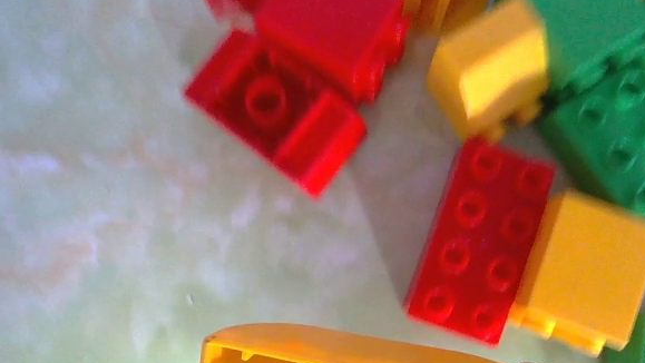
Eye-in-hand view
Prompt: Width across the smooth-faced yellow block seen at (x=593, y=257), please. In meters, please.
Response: Roughly 0.034 meters.

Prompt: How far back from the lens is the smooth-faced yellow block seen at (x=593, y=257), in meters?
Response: Looks like 0.130 meters.

